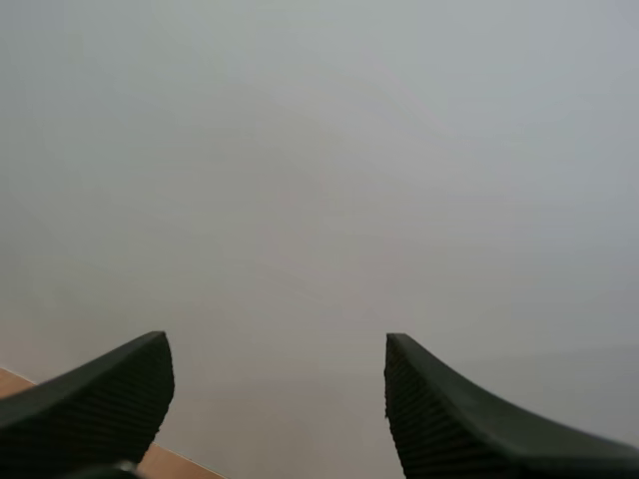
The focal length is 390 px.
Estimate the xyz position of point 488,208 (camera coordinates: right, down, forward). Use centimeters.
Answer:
(14.8, -3.2, 34.3)

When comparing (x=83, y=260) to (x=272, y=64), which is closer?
(x=272, y=64)

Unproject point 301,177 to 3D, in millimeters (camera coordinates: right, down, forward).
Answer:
(-20, -64, 371)

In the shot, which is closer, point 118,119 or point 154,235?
point 118,119

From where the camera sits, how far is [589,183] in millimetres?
316

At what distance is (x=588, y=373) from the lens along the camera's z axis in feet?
1.248

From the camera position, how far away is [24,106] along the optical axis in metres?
0.413

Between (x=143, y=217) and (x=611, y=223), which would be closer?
(x=611, y=223)

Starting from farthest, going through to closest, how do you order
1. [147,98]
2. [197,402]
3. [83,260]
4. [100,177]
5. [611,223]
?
[197,402]
[83,260]
[100,177]
[147,98]
[611,223]

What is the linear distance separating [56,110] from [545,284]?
0.524m

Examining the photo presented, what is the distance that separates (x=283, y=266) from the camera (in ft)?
1.368

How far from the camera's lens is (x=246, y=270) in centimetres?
43.1

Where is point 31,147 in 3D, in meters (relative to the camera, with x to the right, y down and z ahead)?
(-0.328, -0.109, 0.432)

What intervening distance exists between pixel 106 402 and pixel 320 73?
0.309m

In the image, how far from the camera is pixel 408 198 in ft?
1.168

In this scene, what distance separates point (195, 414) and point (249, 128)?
429 mm

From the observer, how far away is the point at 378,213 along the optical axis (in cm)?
36.8

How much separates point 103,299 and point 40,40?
30.5 cm

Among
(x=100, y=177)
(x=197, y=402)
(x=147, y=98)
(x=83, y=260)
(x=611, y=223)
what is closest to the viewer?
(x=611, y=223)

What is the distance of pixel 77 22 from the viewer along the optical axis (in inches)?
14.27

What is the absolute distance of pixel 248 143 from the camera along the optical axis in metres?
0.370

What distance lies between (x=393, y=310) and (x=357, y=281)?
0.049 meters

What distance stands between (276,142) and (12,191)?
351mm
